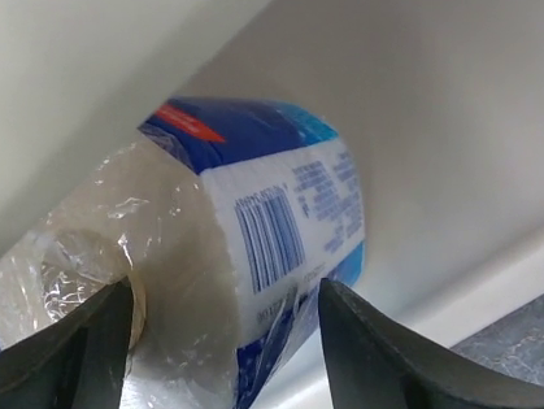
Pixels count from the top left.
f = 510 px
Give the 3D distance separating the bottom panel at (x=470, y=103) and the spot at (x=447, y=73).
approximately 1.8 cm

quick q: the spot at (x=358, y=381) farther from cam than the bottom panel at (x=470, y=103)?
no

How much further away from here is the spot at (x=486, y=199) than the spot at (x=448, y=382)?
approximately 13.0 cm

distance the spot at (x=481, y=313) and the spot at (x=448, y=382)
approximately 13.5 cm

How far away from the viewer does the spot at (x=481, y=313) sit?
approximately 20.1 cm

